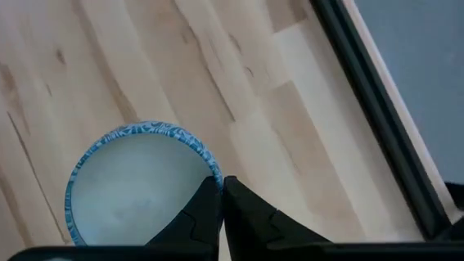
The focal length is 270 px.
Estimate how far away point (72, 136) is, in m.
0.302
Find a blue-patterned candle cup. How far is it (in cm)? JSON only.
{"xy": [141, 171], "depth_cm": 10.3}
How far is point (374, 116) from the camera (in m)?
0.276
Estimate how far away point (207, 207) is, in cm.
7.7
